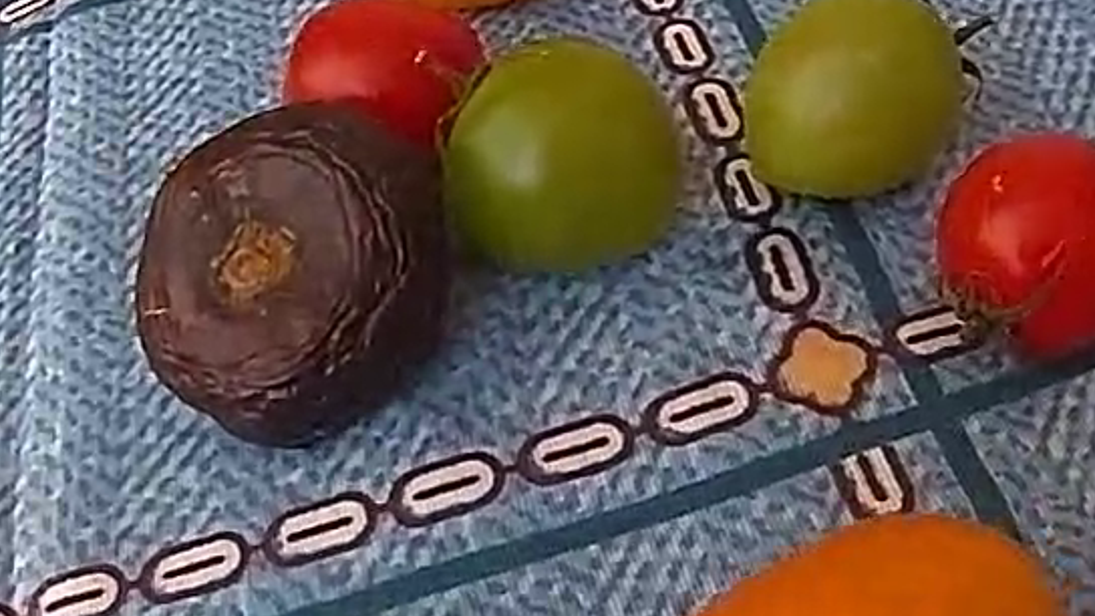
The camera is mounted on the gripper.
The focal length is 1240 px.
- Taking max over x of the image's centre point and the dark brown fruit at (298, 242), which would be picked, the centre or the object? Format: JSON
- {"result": "the centre"}
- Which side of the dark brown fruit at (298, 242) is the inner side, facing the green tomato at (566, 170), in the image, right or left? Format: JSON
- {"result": "right"}
